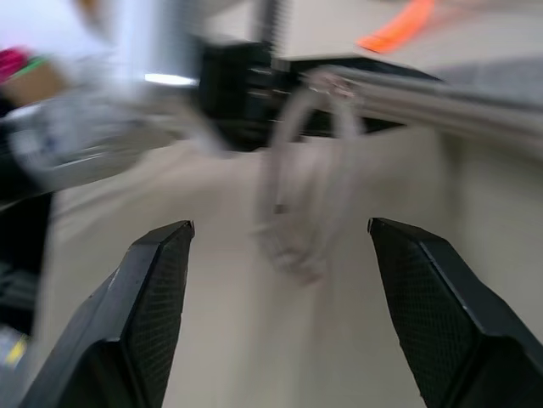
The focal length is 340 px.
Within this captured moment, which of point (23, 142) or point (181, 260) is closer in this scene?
point (181, 260)

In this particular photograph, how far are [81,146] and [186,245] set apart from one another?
0.457 ft

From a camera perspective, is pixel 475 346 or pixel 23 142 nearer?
pixel 475 346

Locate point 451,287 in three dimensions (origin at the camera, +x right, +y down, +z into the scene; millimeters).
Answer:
(35, 16, 63)

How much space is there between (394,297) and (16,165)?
8.73 inches

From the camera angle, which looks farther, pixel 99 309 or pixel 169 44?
pixel 169 44

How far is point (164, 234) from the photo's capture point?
0.277ft

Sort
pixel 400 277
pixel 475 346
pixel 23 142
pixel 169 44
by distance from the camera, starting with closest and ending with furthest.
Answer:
pixel 475 346 < pixel 400 277 < pixel 169 44 < pixel 23 142

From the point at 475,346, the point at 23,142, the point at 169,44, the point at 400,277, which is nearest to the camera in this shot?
the point at 475,346

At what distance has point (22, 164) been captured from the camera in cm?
20.0

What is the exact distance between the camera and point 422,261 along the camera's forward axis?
71mm

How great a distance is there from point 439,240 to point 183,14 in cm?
10.5

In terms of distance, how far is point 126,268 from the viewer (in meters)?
0.069

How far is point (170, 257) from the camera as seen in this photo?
0.078 m

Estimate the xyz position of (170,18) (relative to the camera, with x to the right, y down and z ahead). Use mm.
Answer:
(-32, -62, 111)

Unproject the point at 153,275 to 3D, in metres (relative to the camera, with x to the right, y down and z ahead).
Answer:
(-0.023, 0.014, 0.067)

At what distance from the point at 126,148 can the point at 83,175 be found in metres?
0.038

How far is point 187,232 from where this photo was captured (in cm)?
9.4

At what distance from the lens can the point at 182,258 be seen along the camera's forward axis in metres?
0.088

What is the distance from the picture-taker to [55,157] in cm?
19.8

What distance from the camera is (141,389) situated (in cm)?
6.1
